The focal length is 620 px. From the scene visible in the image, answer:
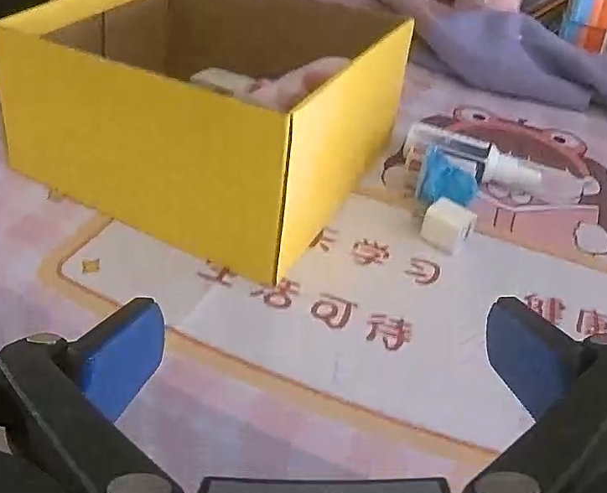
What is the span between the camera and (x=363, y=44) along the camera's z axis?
0.47m

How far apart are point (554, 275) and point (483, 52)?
0.31 m

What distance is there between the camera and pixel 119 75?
1.096 ft

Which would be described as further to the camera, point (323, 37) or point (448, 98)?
point (448, 98)

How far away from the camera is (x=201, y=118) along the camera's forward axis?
0.33 meters

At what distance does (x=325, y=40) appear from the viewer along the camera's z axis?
0.48m

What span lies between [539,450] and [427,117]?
0.54 metres

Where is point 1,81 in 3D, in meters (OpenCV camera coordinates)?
(-0.212, -0.109, 0.389)

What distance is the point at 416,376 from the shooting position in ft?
1.09

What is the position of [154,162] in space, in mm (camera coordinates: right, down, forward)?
(-88, -48, 359)

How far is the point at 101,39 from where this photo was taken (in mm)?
474

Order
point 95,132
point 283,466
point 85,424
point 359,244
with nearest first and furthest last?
point 85,424
point 283,466
point 95,132
point 359,244

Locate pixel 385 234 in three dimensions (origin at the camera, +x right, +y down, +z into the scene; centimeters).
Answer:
(5.6, -0.8, 43.0)

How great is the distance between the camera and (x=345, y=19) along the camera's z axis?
471 mm

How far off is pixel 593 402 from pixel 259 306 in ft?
0.98

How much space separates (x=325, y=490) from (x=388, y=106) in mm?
439

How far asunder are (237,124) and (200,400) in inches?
5.61

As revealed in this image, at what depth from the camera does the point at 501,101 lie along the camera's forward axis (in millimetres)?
634

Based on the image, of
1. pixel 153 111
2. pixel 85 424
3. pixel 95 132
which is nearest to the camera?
pixel 85 424

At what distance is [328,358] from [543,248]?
7.73 inches

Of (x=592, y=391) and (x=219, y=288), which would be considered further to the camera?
(x=219, y=288)

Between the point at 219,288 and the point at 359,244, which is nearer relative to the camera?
the point at 219,288

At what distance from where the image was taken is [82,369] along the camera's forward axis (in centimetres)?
9.9
